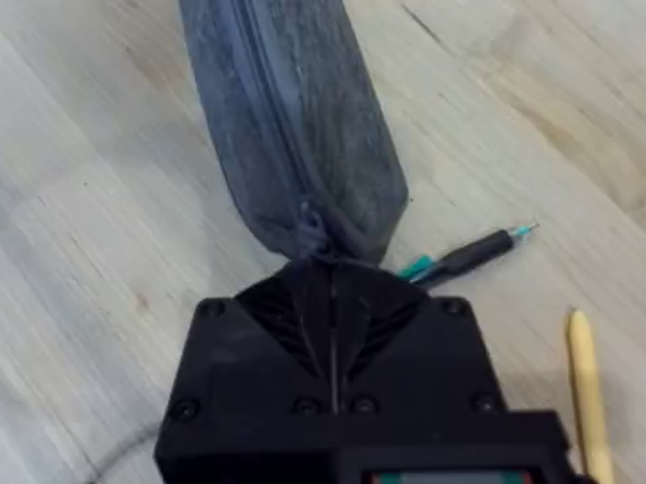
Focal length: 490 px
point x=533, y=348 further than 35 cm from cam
no
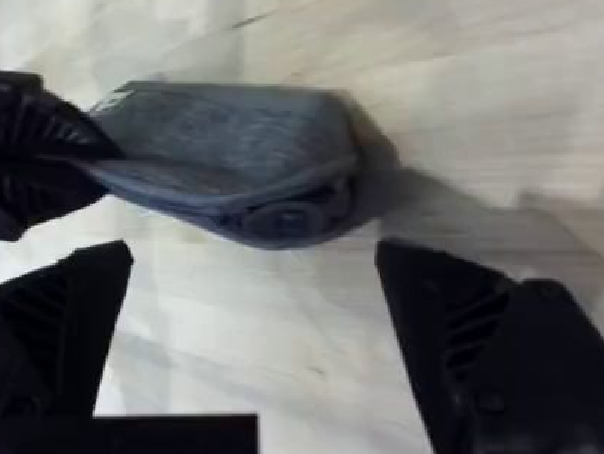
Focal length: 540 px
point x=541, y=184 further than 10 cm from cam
yes
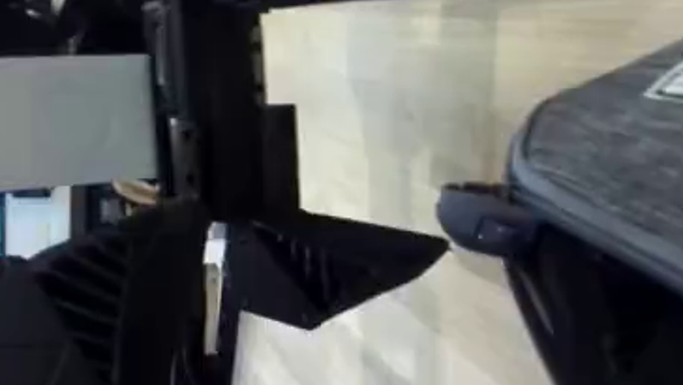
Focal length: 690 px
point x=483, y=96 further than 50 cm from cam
no
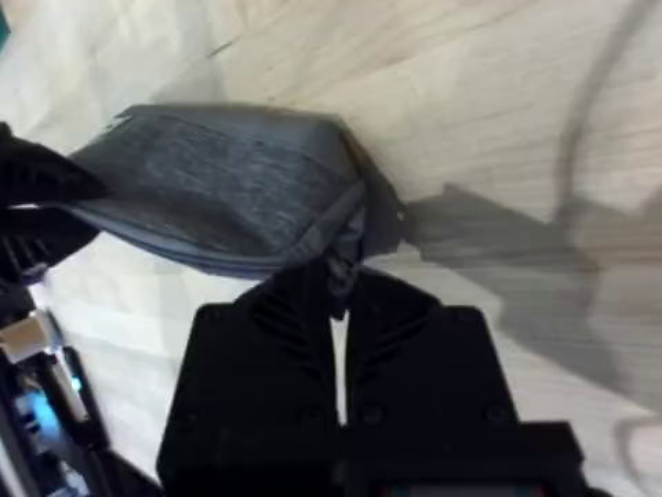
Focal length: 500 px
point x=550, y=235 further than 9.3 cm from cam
yes
